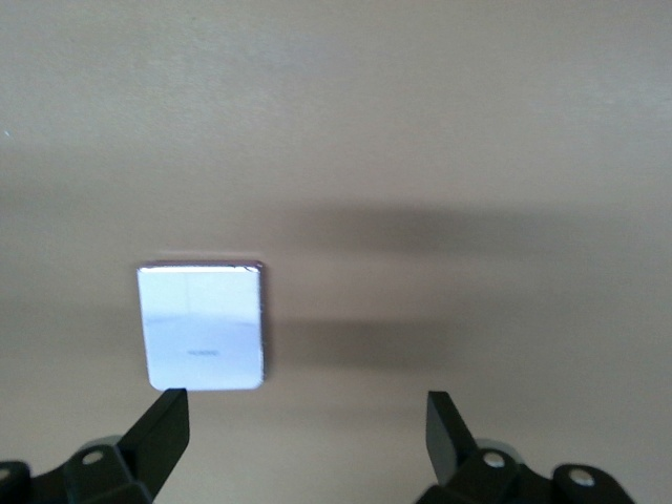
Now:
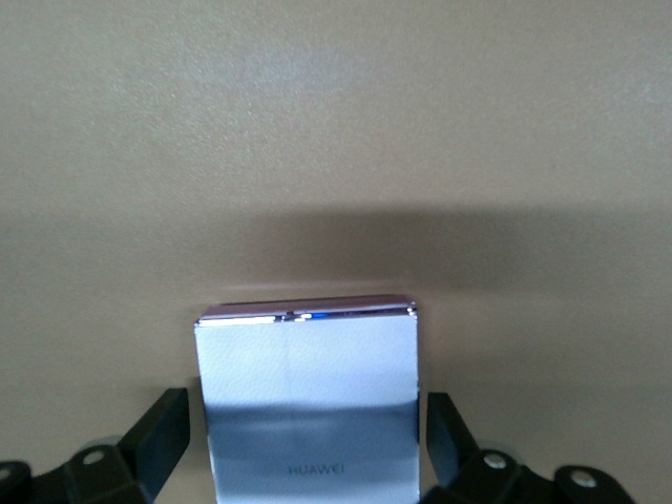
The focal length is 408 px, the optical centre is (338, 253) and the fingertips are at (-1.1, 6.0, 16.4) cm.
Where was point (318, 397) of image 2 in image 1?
[204, 312]
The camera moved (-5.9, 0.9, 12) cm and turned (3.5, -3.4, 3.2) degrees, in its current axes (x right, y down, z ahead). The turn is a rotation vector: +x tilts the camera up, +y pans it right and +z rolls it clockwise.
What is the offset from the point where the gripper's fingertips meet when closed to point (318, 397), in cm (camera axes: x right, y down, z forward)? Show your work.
Match in image 1: (204, 312)
Lens distortion: small
Corrected for the turn = (204, 312) rotated by (-3.5, 3.4, -3.2) degrees = (233, 343)
Disparity in x = 233 − 318 = -85 px
Pixels from centre = 233 − 338 = -105 px
Depth = (focal length × move right − pixels from centre × move ahead) / disparity = (408 × (-5.9) − (-105) × 12) / (-85) = (-2407.2 − (-1260)) / (-85) = -1147.2 / (-85) = 13.5 cm
Right of the camera = (x − centre x) × depth / focal length = (318 − 338) × 13.5 / 408 = -0.7 cm
Down from the camera = (y − centre y) × depth / focal length = (397 − 253) × 13.5 / 408 = 4.8 cm
From the fingertips = (right, down, depth) − fingertips = (-0.7, 4.8, 13.5) − (-1.1, 6.0, 16.4) = (0.4, -1.2, -2.9) cm
Between the fingers? maybe
